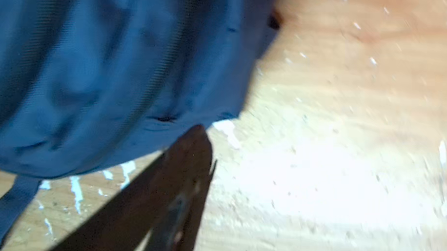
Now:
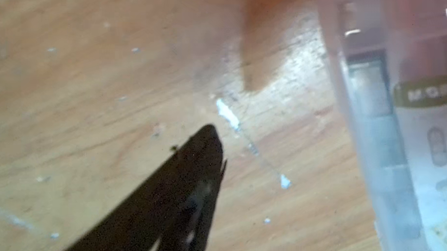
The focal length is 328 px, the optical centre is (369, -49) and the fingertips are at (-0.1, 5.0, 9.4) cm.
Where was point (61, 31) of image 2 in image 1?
[403, 73]
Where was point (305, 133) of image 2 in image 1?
out of view
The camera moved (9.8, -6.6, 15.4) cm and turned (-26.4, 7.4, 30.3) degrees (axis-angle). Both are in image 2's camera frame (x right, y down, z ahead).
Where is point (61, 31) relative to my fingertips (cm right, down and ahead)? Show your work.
Match in image 1: (403, 73)
Lens distortion: small
With the camera's turn undone = (403, 73) rotated by (26.4, -7.4, -30.3) degrees = (376, -98)
Disparity in x = 376 - 61 = 315 px
Pixels from centre = 376 - 369 = 7 px
Depth = (focal length * move right - pixels from centre * move ahead) / disparity = (328 * 9.8 - 7 * 15.4) / 315 = (3214.4 - 107.8) / 315 = 3106.6 / 315 = 9.9 cm
Right of the camera = (x - centre x) * depth / focal length = (61 - 369) * 9.9 / 328 = -9.3 cm
Down from the camera = (y - centre y) * depth / focal length = (31 - (-49)) * 9.9 / 328 = 2.4 cm
Offset = (right, down, depth) - fingertips = (-9.3, 2.4, 9.9) - (-0.1, 5.0, 9.4) = (-9.2, -2.6, 0.5) cm
Between the fingers? no
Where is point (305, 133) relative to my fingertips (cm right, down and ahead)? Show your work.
Match in image 1: out of view, so can't triangulate
Depth by eye ~ 11.3 cm
Right of the camera ~ -2.2 cm
Down from the camera ~ 5.9 cm
Offset = (right, down, depth) - fingertips = (-2.2, 5.9, 11.3) - (-0.1, 5.0, 9.4) = (-2.1, 0.9, 1.9) cm
Between the fingers? maybe
